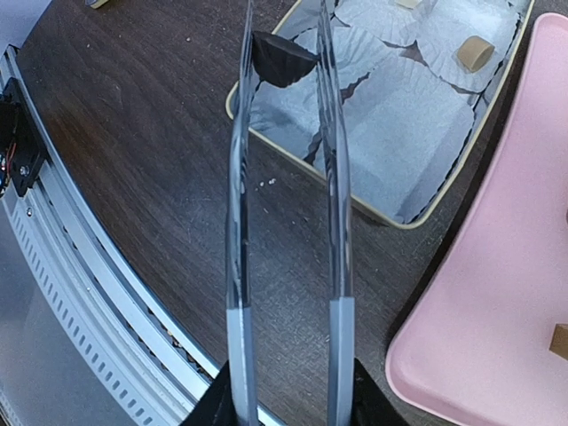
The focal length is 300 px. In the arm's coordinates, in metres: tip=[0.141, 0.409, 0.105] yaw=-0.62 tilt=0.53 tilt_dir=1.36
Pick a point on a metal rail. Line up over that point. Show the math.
Metal rail: at (80, 293)
Going straight down, the gripper lands at: (327, 308)
Offset right in the picture: about -0.223 m
Offset up in the picture: about -0.009 m, ignoring height (the point only appears above the landing spot because of the viewpoint)
Picture right, in the arm's axes = (cos(yaw), sin(yaw)) = (cos(-0.62), sin(-0.62)) = (0.814, -0.581)
Picture up, in the arm's axes = (-sin(yaw), cos(yaw)) = (0.581, 0.814)
Move = offset right * picture right + offset up * picture up = -0.223 * (0.814, -0.581) + (-0.009) * (0.581, 0.814) = (-0.187, 0.122) m
New position = tip + move = (0.141, 0.409) + (-0.187, 0.122) = (-0.046, 0.531) m
Distance to move = sqrt((-0.187)^2 + 0.122^2) = 0.223 m
Already lined up (within 0.02 m)? 0.223 >= 0.02, so no
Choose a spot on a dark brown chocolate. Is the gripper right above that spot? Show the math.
Dark brown chocolate: at (280, 58)
Going straight down, the gripper lands at: (327, 308)
Offset right in the picture: about -0.005 m
Offset up in the picture: about 0.117 m
Picture right, in the arm's axes = (cos(yaw), sin(yaw)) = (cos(-0.62), sin(-0.62)) = (0.814, -0.581)
Picture up, in the arm's axes = (-sin(yaw), cos(yaw)) = (0.581, 0.814)
Move = offset right * picture right + offset up * picture up = -0.005 * (0.814, -0.581) + 0.117 * (0.581, 0.814) = (0.064, 0.098) m
New position = tip + move = (0.141, 0.409) + (0.064, 0.098) = (0.205, 0.507) m
Distance to move = sqrt(0.064^2 + 0.098^2) = 0.117 m
Lined up (within 0.02 m)? 0.117 >= 0.02, so no
